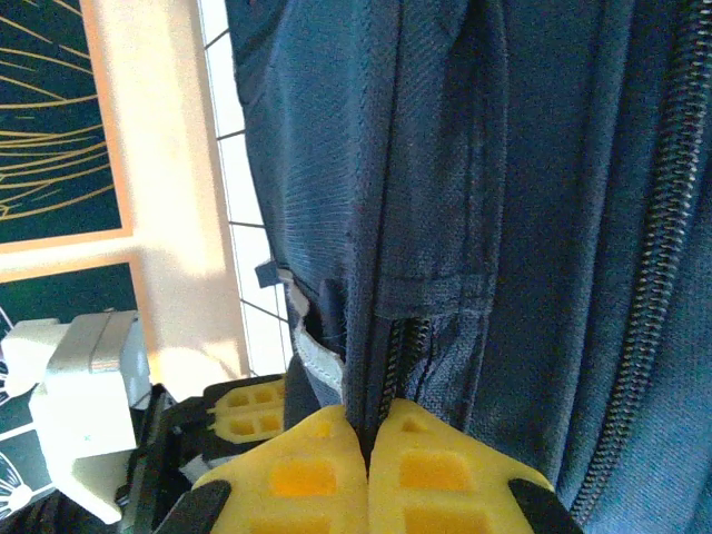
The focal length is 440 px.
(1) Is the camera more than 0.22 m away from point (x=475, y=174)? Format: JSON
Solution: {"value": false}
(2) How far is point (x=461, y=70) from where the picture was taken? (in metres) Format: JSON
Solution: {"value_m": 0.087}
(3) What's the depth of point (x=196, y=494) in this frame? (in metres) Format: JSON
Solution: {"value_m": 0.061}
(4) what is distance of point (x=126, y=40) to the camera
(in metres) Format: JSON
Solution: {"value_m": 0.510}
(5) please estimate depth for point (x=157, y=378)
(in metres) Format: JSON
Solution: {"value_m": 0.596}
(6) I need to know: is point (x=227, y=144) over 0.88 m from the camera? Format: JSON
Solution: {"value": false}
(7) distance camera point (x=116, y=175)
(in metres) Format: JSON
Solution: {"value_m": 0.528}
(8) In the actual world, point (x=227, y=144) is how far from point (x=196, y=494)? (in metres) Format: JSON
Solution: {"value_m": 0.492}
